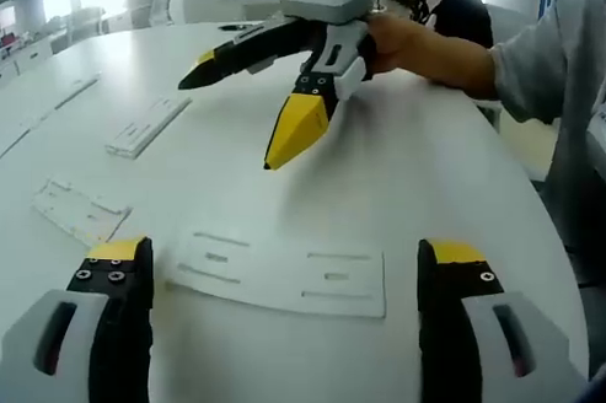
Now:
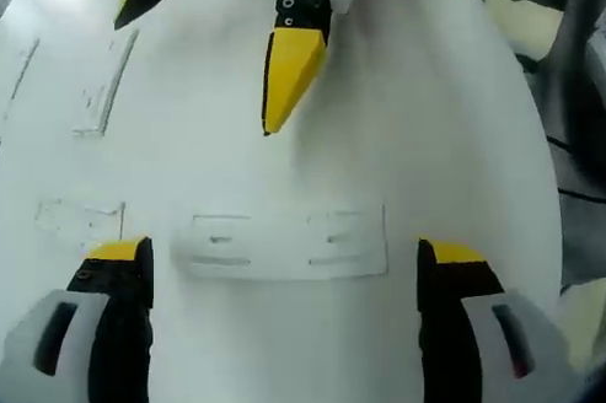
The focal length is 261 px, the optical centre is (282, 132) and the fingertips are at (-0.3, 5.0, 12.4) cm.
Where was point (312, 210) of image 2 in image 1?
[311, 249]
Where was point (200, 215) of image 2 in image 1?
[201, 233]
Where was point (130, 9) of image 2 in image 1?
[194, 78]
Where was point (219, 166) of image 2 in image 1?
[232, 201]
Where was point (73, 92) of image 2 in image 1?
[119, 121]
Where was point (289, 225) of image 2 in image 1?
[287, 257]
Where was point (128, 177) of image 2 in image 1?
[146, 191]
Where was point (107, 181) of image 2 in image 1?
[125, 189]
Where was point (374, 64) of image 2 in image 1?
[376, 150]
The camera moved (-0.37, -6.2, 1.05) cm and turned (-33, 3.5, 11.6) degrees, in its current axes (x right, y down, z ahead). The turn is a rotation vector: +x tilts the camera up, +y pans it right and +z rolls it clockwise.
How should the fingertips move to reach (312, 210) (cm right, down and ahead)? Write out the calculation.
Match in image 1: (311, 249)
Lens distortion: small
Without the rotation = (311, 249) rotated by (33, -3.5, -11.6) degrees = (299, 86)
Disparity in y = 86 - 210 = -124 px
Pixels from centre = 86 - 132 = -46 px
Depth = (focal length * move down - pixels from centre * move ahead) / disparity = (261 * (-6.2) - (-46) * 1.05) / (-124) = (-1618.2 - (-48.3)) / (-124) = -1569.9 / (-124) = 12.7 cm
Right of the camera = (x - centre x) * depth / focal length = (312 - 282) * 12.7 / 261 = 1.5 cm
Down from the camera = (y - centre y) * depth / focal length = (210 - 132) * 12.7 / 261 = 3.8 cm
Offset = (right, down, depth) - fingertips = (1.5, 3.8, 12.7) - (-0.3, 5.0, 12.4) = (1.8, -1.2, 0.3) cm
If I closed now, would that point be between the fingertips? maybe
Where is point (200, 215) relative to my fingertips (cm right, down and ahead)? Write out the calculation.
Match in image 1: (201, 233)
Lens distortion: small
Without the rotation = (201, 233) rotated by (33, -3.5, -11.6) degrees = (195, 94)
Disparity in y = 94 - 215 = -121 px
Pixels from centre = 94 - 132 = -38 px
Depth = (focal length * move down - pixels from centre * move ahead) / disparity = (261 * (-6.2) - (-38) * 1.05) / (-121) = (-1618.2 - (-39.9)) / (-121) = -1578.3 / (-121) = 13.0 cm
Right of the camera ≈ -4.4 cm
Down from the camera ≈ 4.5 cm
Offset = (right, down, depth) - fingertips = (-4.4, 4.5, 13.0) - (-0.3, 5.0, 12.4) = (-4.1, -0.5, 0.6) cm
If I closed now, would that point be between the fingertips? maybe
